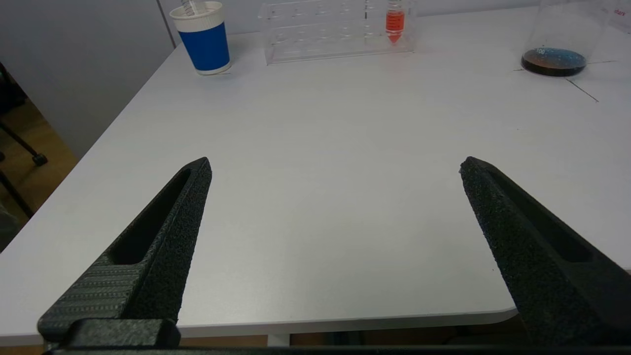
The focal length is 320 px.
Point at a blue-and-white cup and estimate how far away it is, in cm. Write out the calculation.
Position in the image: (200, 27)
Edge pixels: (184, 43), (226, 33)
Apparent size = sqrt((226 - 184)**2 + (43 - 33)**2) = 43 px
Actual size ~ 6.6 cm
Depth = focal length * actual size / apparent size = 320 * 6.6 / 43 = 49.1 cm
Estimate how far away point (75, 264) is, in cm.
26.0
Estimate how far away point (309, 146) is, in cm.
34.8
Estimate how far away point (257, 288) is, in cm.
22.8
